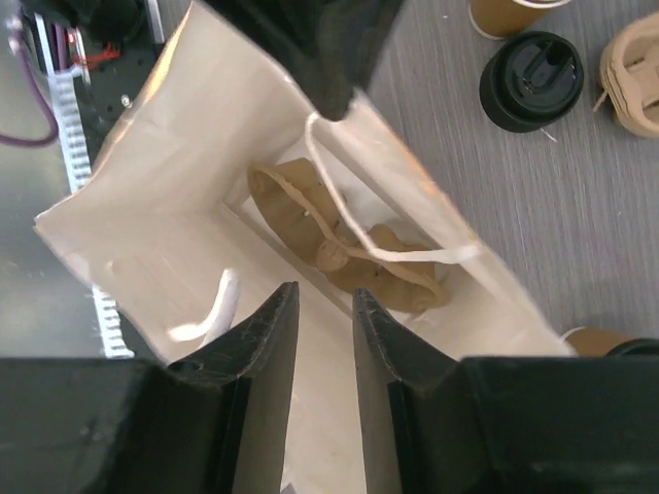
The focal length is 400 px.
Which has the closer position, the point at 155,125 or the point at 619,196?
the point at 155,125

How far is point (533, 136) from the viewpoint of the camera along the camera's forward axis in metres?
0.41

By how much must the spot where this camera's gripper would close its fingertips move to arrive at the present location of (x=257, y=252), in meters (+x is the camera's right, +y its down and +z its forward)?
(-0.064, -0.012, 0.219)

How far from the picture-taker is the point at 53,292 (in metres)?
0.43

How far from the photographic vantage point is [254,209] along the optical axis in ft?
1.33

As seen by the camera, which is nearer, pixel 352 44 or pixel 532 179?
pixel 352 44

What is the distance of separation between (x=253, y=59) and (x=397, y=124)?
0.23 metres

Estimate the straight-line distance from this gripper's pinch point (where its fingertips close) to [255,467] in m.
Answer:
0.08

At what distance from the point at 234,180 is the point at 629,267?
1.364 feet

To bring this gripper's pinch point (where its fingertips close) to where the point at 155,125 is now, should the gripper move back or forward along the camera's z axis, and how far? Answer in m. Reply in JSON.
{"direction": "forward", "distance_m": 0.045}

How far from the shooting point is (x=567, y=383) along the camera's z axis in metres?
0.03

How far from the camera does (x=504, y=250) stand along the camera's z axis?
42.2cm

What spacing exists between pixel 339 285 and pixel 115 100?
11.71 inches

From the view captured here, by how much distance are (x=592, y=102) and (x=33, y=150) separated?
0.59 meters

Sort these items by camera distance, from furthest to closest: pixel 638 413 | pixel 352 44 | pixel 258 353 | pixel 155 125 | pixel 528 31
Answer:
pixel 528 31 → pixel 155 125 → pixel 352 44 → pixel 258 353 → pixel 638 413

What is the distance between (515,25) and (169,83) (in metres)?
0.33

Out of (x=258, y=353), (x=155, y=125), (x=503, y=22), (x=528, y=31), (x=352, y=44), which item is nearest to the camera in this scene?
(x=258, y=353)

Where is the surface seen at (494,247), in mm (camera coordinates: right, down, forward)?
(172, 1, 422)

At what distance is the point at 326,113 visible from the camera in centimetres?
15.8

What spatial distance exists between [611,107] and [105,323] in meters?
0.58

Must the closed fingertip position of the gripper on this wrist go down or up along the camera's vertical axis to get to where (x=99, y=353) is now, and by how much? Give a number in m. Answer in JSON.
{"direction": "down", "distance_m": 0.099}

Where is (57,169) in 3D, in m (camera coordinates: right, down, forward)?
(-0.290, -0.082, 0.423)

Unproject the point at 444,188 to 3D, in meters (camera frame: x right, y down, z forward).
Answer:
(0.118, -0.060, 0.418)

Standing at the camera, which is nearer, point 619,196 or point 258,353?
point 258,353

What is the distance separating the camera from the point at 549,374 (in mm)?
34

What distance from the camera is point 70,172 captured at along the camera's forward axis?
421 millimetres

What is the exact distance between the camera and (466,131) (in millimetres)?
414
